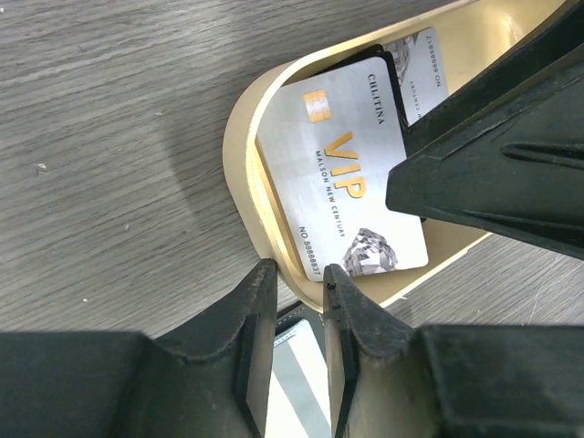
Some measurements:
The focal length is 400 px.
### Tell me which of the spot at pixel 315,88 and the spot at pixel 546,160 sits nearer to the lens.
The spot at pixel 546,160

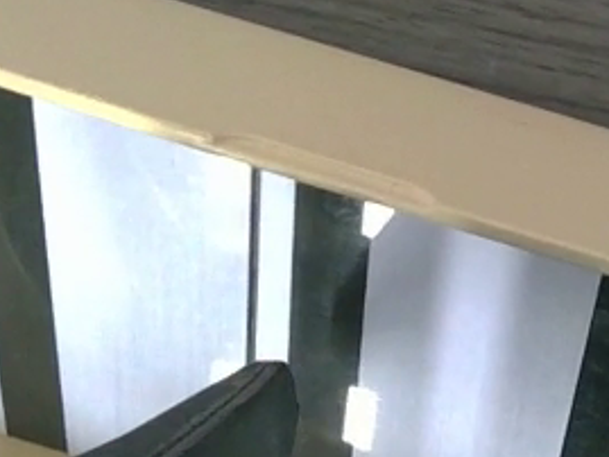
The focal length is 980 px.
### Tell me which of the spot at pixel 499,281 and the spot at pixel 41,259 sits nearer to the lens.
The spot at pixel 499,281

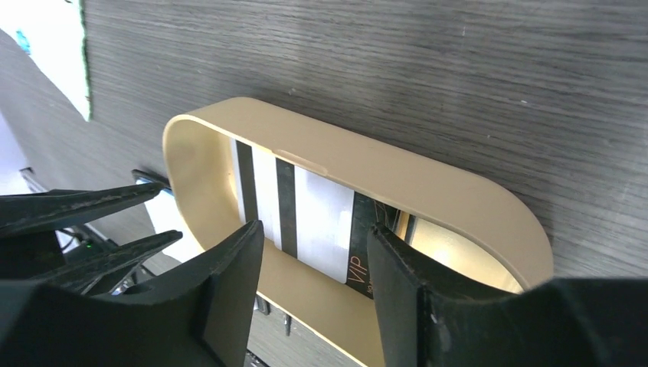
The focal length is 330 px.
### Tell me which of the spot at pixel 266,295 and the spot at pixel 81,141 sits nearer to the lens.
The spot at pixel 266,295

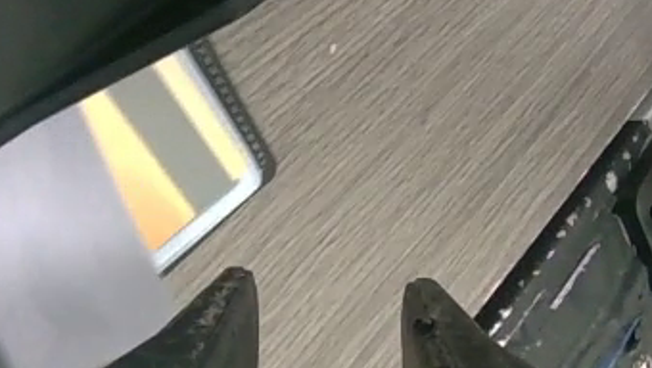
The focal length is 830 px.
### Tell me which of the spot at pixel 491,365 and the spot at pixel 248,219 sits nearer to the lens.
The spot at pixel 491,365

